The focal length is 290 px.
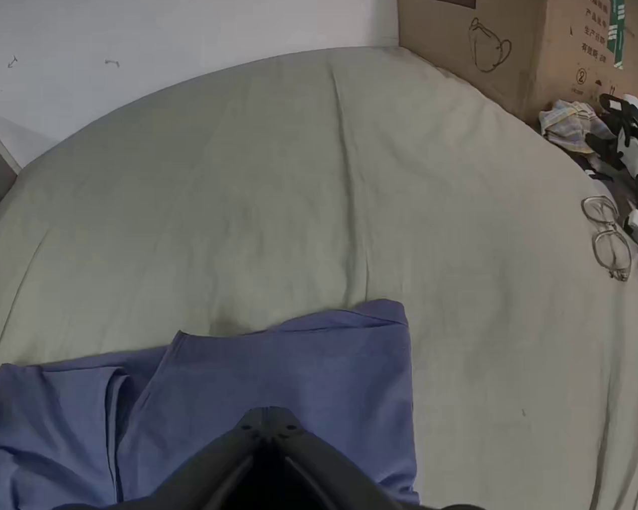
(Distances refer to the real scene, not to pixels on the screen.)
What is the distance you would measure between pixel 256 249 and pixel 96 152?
569 millimetres

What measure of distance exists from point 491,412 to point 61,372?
1.250ft

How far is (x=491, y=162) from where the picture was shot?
1.126ft

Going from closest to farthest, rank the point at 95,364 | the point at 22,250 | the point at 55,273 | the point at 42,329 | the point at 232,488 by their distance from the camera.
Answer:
the point at 232,488 < the point at 95,364 < the point at 42,329 < the point at 55,273 < the point at 22,250

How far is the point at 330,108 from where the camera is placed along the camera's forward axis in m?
0.448

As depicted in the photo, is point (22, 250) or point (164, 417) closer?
point (164, 417)

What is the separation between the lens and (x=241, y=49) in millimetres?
737

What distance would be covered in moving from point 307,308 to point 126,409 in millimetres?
171

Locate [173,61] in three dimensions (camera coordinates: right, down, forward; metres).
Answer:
(-0.419, -0.636, 0.699)

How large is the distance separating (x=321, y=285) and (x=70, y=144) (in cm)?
95.5

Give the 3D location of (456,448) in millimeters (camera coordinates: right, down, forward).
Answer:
(100, 124, 150)

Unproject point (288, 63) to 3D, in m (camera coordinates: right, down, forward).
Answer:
(-0.062, -0.541, 0.691)

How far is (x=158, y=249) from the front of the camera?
27.7 cm

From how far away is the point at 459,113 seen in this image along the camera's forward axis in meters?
0.438

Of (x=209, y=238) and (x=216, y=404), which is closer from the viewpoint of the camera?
(x=216, y=404)

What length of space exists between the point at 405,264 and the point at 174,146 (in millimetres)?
415

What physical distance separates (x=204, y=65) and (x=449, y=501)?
1077mm

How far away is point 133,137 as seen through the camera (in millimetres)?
503

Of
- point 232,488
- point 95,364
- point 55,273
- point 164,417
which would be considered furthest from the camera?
point 55,273

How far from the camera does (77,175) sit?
17.87 inches

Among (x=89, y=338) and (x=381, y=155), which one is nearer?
(x=89, y=338)

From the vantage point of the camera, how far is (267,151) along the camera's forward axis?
37.2cm

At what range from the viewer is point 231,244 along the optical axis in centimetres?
27.1
